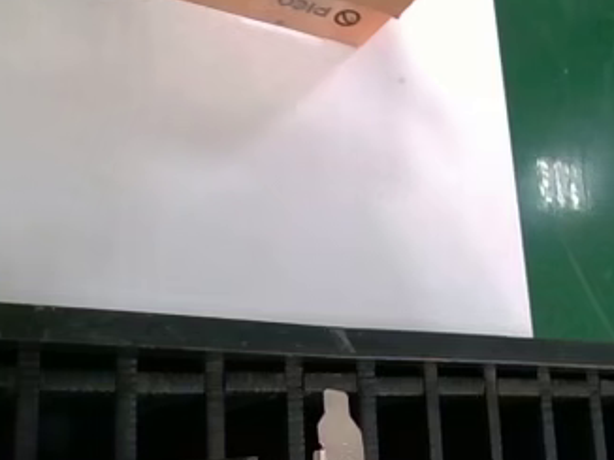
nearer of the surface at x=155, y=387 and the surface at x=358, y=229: surface at x=155, y=387
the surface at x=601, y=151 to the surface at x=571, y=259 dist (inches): 12.4
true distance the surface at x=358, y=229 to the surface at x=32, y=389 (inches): 11.5
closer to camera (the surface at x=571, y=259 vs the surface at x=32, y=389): surface at x=32, y=389
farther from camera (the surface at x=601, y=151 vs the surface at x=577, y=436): surface at x=601, y=151
